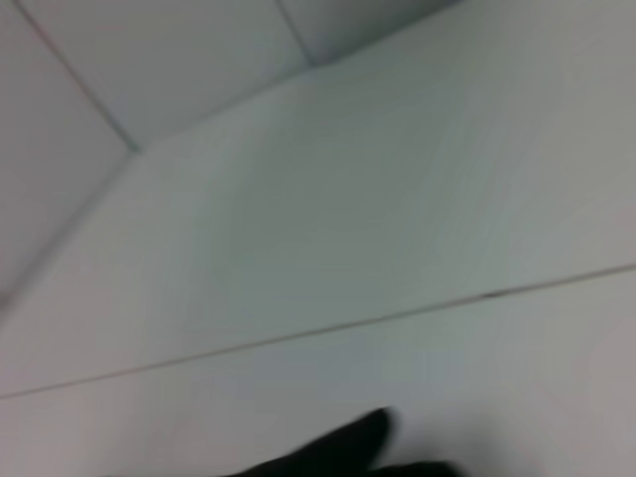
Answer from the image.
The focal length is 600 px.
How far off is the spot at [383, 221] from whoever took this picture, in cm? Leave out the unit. 48.7
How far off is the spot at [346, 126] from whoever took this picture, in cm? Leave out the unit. 68.3
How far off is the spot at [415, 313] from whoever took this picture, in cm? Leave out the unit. 38.1
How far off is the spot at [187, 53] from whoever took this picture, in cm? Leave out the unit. 97.7
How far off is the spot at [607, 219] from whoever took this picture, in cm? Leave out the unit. 35.9
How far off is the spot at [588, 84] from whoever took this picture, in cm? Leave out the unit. 48.7
